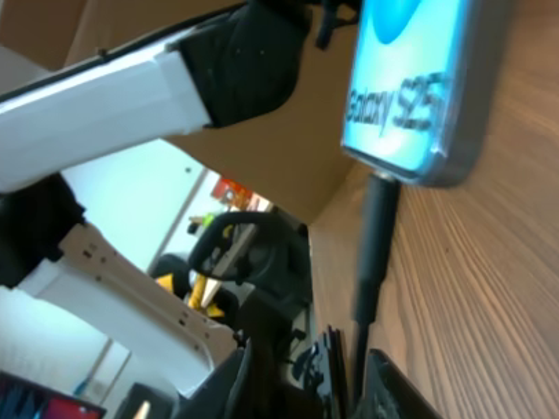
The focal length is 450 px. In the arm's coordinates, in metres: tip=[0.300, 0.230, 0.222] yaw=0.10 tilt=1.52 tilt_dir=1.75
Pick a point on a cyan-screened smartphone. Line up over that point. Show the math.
Cyan-screened smartphone: pixel (433, 26)
Spot straight below the gripper: below the image
Gap right in the image ≈ 0.066 m
Gap up in the image ≈ 0.008 m
Image right, in the arm's axes = (cos(yaw), sin(yaw)) = (cos(0.10), sin(0.10)) = (0.995, 0.100)
Image up, in the arm's axes = (-sin(yaw), cos(yaw)) = (-0.100, 0.995)
Move = gap right × image right + gap up × image up = 0.066 × (0.995, 0.100) + 0.008 × (-0.100, 0.995) = (0.065, 0.015) m
Target = tip + move = (0.300, 0.230) + (0.065, 0.015) = (0.365, 0.245) m
Length of the move = √(0.065² + 0.015²) = 0.067 m
Lined up to begin with (within 0.02 m)? 0.067 ≥ 0.02, so no
